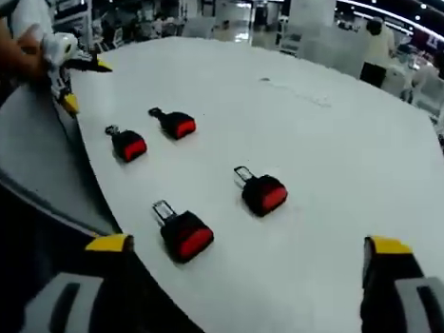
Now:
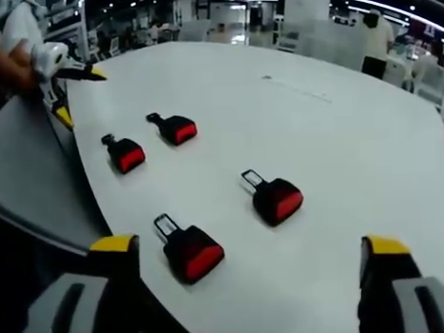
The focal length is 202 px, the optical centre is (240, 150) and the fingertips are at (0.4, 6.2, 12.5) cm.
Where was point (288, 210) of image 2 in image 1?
[273, 203]
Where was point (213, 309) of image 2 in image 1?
[203, 289]
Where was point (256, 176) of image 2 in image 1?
[247, 171]
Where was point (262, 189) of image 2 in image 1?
[251, 183]
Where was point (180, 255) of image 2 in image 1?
[175, 237]
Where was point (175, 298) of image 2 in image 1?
[168, 277]
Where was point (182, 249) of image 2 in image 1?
[176, 232]
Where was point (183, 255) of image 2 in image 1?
[178, 237]
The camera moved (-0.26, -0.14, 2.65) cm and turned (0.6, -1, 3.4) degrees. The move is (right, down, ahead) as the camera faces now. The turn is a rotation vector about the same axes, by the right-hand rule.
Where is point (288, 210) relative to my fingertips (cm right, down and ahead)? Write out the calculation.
In image 1: (273, 203)
Lens distortion: small
Without the rotation = (273, 203) rotated by (-0.6, 1, -3.4) degrees = (280, 203)
Disparity in x = 280 - 288 = -8 px, too small to triangulate
Estimated depth ≈ 22.6 cm
Right of the camera ≈ 5.7 cm
Down from the camera ≈ 7.0 cm
From the fingertips = (right, down, depth) - fingertips = (5.7, 7.0, 22.6) - (0.4, 6.2, 12.5) = (5.3, 0.8, 10.1) cm
Between the fingers? no
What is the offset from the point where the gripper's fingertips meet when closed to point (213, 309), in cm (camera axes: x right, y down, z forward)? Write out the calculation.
In image 1: (203, 289)
Lens distortion: too large to triangulate
Estimated depth ≈ 14.6 cm
Right of the camera ≈ -2.5 cm
Down from the camera ≈ 15.0 cm
From the fingertips = (right, down, depth) - fingertips = (-2.5, 15.0, 14.6) - (0.4, 6.2, 12.5) = (-2.9, 8.8, 2.1) cm
Between the fingers? no
